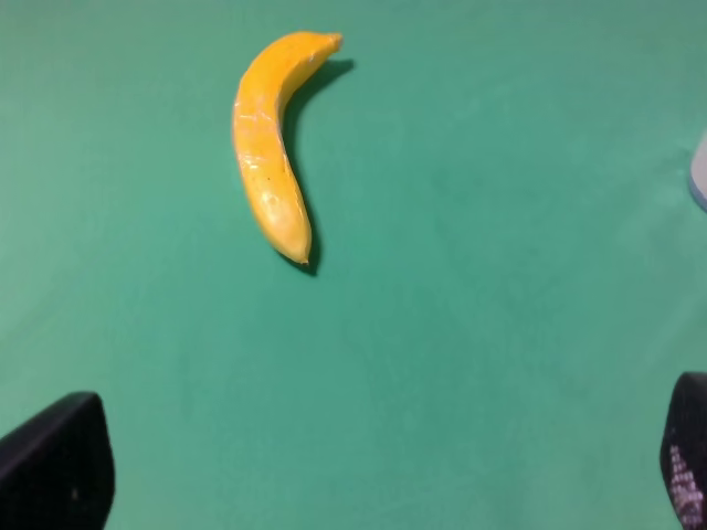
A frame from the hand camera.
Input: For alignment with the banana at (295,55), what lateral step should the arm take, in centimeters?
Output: Just about 4.3 centimeters to the left.
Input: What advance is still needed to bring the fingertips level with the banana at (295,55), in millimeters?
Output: 357 millimeters forward.
